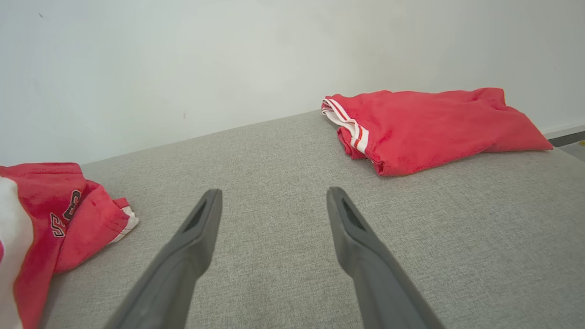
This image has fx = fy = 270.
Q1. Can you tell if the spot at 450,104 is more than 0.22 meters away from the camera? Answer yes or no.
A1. Yes.

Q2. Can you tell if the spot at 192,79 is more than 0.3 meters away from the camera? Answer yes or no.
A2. Yes.

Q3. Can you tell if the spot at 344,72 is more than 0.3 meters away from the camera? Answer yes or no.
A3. Yes.

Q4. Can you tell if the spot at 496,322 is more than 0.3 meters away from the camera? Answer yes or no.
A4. No.

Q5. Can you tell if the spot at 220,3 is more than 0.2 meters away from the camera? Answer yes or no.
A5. Yes.

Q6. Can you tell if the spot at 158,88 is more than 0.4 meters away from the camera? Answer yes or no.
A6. Yes.

